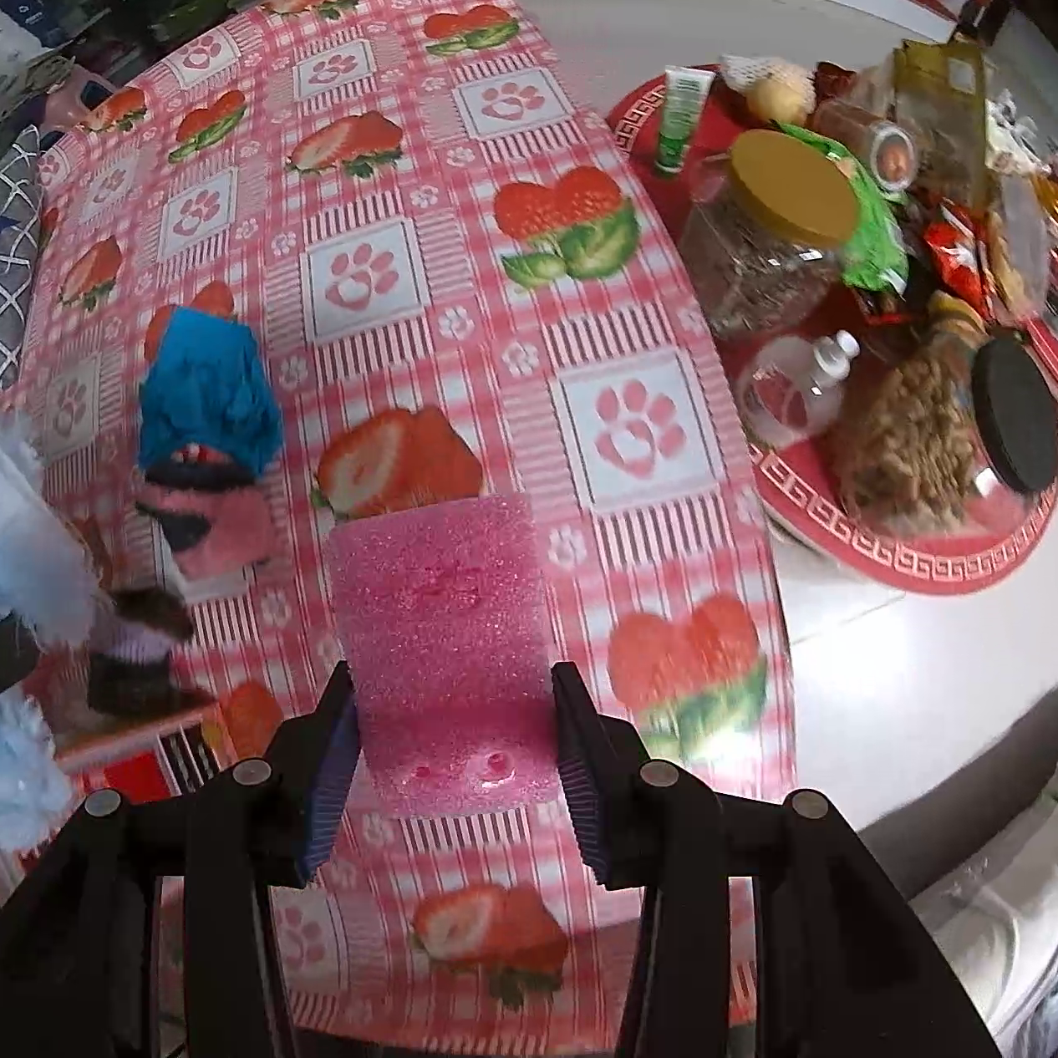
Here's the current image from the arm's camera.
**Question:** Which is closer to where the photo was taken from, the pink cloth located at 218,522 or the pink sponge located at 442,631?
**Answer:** Pretty sure it's the pink sponge.

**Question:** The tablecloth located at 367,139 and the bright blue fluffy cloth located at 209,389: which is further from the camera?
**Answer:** the tablecloth

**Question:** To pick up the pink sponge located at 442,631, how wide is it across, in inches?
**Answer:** Something like 1.6 inches.

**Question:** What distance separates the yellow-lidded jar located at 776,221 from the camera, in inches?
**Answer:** I'd estimate 9.4 inches.

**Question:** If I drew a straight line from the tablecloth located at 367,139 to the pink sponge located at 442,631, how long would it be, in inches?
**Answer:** Estimated: 13.7 inches.

